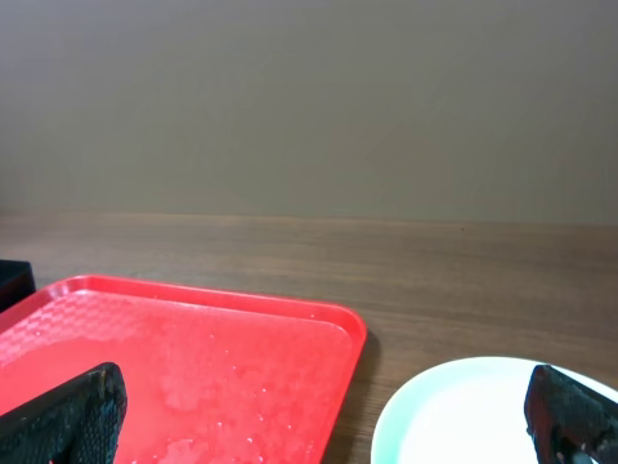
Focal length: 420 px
The camera's distance to the surface at [144, 146] comes out to 71.5 cm.
Of the two, the surface at [224, 39] and the surface at [482, 370], the one nearest the camera is the surface at [482, 370].
Ranking the surface at [580, 77] and the surface at [304, 110] by depth, the farther comes out as the surface at [304, 110].
Of the surface at [398, 400] and the surface at [595, 406], the one farther from the camera is the surface at [398, 400].
